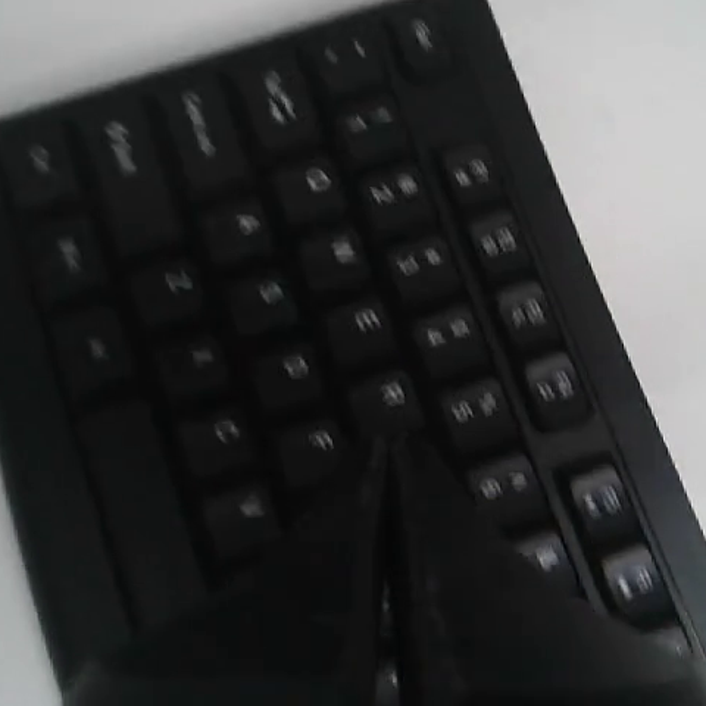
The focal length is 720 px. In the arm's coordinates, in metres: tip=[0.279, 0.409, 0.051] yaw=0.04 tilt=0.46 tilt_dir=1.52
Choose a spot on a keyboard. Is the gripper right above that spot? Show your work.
Keyboard: at (261, 256)
Going straight down, the gripper lands at: (374, 491)
Error right in the image ~ -0.028 m
Error up in the image ~ 0.054 m
Image right, in the arm's axes = (cos(yaw), sin(yaw)) = (cos(0.04), sin(0.04)) = (0.999, 0.040)
Image up, in the arm's axes = (-sin(yaw), cos(yaw)) = (-0.040, 0.999)
Move = error right * image right + error up * image up = -0.028 * (0.999, 0.040) + 0.054 * (-0.040, 0.999) = (-0.030, 0.053) m
Target = tip + move = (0.279, 0.409) + (-0.030, 0.053) = (0.249, 0.462) m
Length of the move = sqrt((-0.030)**2 + 0.053**2) = 0.061 m
Lined up (within 0.02 m)? 0.061 >= 0.02, so no
